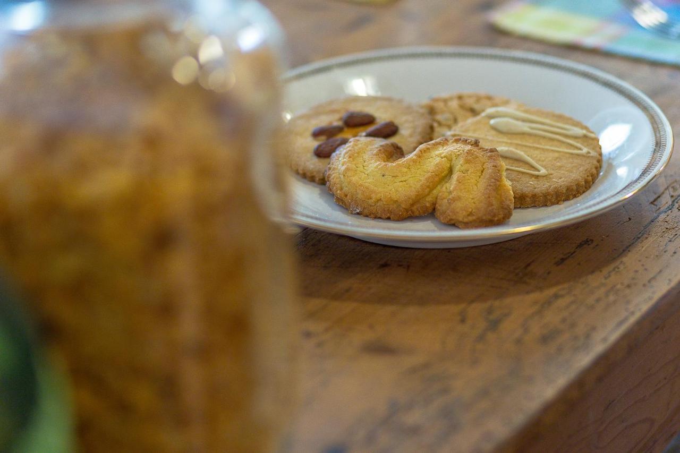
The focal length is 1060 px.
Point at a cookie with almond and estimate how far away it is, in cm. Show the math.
Position in the image: (348, 127)
Edge pixels: (284, 145), (427, 112)
Apparent size = √((427 - 284)² + (145 - 112)²) = 147 px
Physical size ≈ 6.6 cm
Distance from the camera = focal length · physical size / apparent size = 1060 · 6.6 / 147 = 47.6 cm
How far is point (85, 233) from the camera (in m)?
0.27
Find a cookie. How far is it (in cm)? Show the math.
Position in the image: (421, 181)
Edge pixels: (327, 172), (510, 189)
Apparent size = √((510 - 327)² + (189 - 172)²) = 184 px
Physical size ≈ 7.2 cm
Distance from the camera = focal length · physical size / apparent size = 1060 · 7.2 / 184 = 41.5 cm
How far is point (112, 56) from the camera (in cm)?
26.7
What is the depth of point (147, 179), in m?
0.27
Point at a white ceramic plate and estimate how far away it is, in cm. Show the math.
Position in the image: (499, 77)
Edge pixels: (287, 115), (670, 131)
Apparent size = √((670 - 287)² + (131 - 115)²) = 383 px
Physical size ≈ 18.3 cm
Distance from the camera = focal length · physical size / apparent size = 1060 · 18.3 / 383 = 50.6 cm
